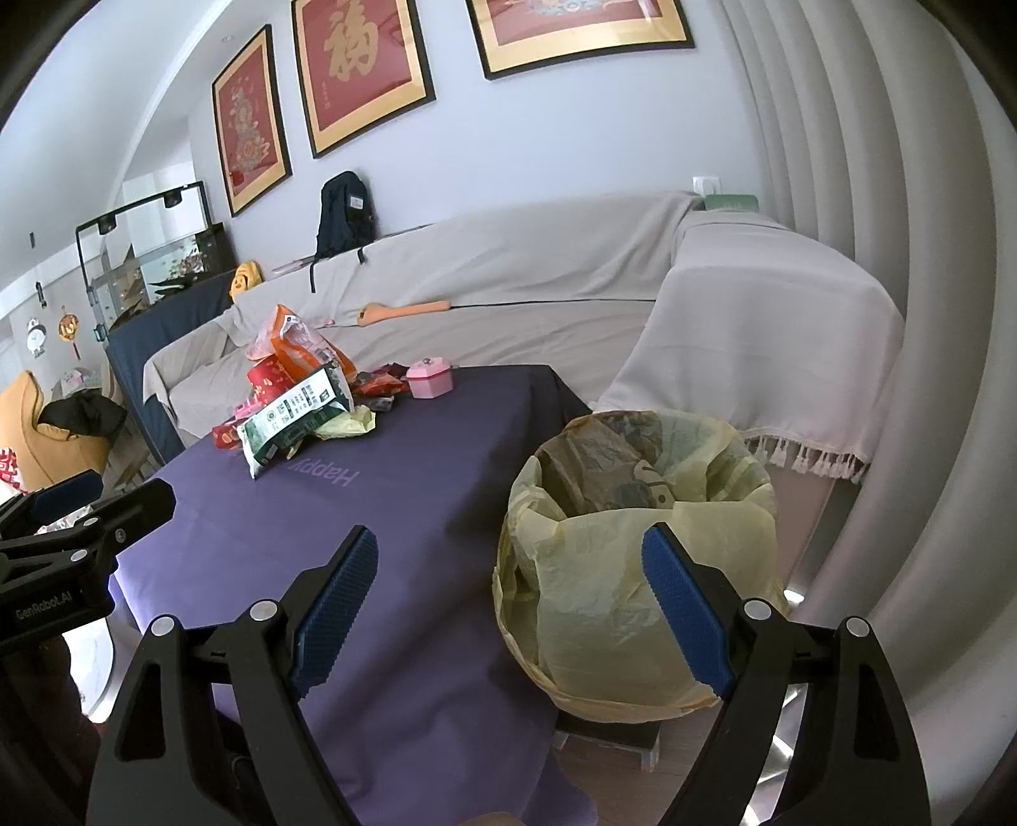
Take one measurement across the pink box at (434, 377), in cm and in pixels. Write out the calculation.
Physical span ≈ 6.0 cm
Opposite edges: (408, 381), (451, 375)
Span in the image = √((451 - 408)² + (381 - 375)²) = 43 px
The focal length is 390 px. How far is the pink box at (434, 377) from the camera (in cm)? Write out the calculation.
Distance = focal length × physical span / span in the image = 390 × 6.0 / 43 = 54.4 cm
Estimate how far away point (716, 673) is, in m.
0.061
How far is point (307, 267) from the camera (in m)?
1.420
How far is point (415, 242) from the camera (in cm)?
116.8
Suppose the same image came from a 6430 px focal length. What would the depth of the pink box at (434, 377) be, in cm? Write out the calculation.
Distance = focal length × physical span / span in the image = 6430 × 6.0 / 43 = 897.2 cm
